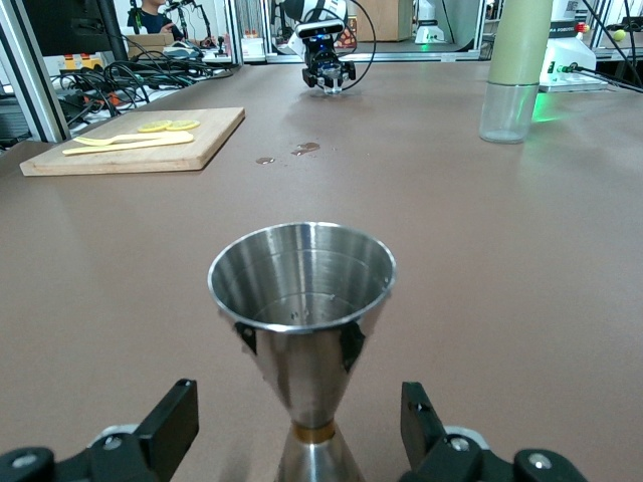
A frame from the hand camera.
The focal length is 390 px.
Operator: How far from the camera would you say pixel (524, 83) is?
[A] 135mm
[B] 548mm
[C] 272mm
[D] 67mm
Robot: [B]
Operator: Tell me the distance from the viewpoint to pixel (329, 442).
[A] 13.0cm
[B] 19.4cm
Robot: [A]
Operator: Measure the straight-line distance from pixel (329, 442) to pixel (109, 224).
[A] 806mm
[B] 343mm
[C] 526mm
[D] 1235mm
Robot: [B]
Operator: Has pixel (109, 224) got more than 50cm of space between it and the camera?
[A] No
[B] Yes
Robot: [A]
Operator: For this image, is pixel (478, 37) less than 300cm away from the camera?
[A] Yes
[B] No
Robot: [A]
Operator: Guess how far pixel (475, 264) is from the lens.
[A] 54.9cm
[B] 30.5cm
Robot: [B]
